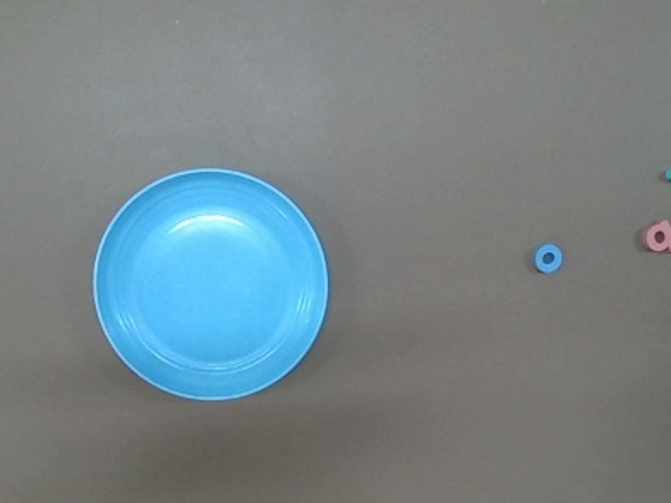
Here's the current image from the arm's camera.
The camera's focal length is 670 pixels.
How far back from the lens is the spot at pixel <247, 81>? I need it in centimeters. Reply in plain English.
56.9 cm from the camera.
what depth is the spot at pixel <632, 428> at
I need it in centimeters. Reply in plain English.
I'd say 64.6 cm.
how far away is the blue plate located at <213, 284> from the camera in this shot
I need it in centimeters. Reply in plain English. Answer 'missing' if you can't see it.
I'd say 56.8 cm.
